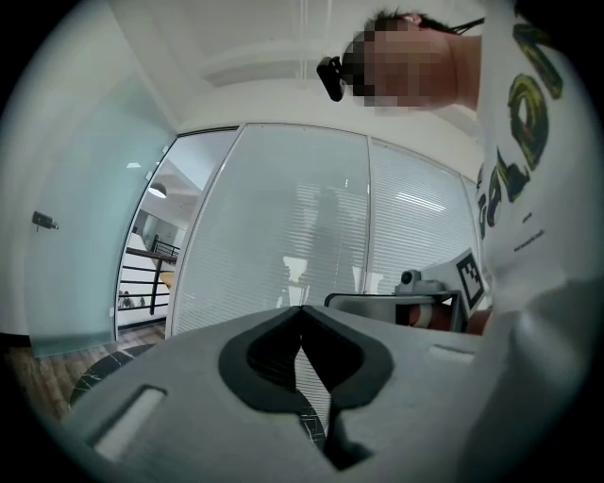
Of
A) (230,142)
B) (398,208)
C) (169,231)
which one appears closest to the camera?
(398,208)

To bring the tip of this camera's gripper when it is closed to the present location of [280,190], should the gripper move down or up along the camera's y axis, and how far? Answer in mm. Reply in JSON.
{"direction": "up", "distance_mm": 373}

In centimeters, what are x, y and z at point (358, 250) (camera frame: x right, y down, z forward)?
(33.4, 6.7, 78.5)

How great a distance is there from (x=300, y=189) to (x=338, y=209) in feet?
0.911

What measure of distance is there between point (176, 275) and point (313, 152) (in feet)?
4.292

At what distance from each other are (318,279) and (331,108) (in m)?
1.433

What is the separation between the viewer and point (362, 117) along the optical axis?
38.58 inches

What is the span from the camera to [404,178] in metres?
0.915

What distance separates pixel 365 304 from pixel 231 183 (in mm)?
1081

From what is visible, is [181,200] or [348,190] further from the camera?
[181,200]

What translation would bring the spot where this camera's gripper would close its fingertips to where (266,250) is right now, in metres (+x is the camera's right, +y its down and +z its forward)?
(-0.201, 0.013, 0.686)

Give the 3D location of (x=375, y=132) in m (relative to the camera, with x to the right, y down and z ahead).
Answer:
(0.664, -0.947, 0.998)

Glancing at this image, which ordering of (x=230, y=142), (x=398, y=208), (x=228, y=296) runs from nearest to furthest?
(x=228, y=296), (x=398, y=208), (x=230, y=142)

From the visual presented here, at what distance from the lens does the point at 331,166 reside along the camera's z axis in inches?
36.92

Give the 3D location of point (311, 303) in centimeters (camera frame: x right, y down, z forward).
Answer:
(6.1, 34.5, 71.5)

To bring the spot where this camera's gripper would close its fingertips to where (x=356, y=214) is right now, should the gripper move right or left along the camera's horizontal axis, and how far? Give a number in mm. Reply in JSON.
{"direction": "right", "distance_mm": 340}

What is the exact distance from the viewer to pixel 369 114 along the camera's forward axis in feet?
3.167

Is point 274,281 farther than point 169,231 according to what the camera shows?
No

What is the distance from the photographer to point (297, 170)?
93.3 cm

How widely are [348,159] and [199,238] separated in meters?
1.193

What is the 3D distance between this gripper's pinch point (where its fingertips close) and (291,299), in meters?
0.675

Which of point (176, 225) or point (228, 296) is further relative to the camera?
point (176, 225)

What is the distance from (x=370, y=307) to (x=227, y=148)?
4.638ft

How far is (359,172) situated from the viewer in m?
0.924

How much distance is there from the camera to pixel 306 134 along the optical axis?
103.6 centimetres

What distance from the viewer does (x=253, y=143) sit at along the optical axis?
102.5 centimetres

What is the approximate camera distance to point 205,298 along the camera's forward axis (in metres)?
0.723
